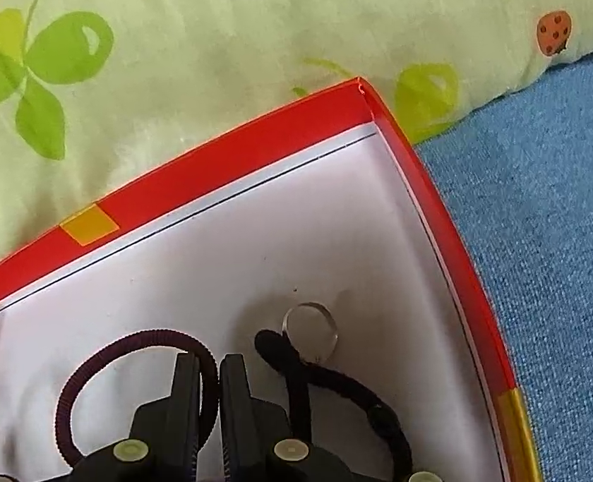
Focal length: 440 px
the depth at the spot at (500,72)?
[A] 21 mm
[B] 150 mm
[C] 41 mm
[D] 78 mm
B
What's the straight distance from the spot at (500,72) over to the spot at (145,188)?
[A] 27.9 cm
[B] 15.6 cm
B
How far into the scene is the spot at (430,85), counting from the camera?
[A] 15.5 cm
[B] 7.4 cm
A
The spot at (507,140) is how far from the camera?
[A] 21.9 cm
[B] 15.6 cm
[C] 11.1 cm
B
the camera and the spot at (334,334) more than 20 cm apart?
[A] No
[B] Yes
A
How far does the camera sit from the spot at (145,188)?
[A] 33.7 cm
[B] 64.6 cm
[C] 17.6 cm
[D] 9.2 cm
C
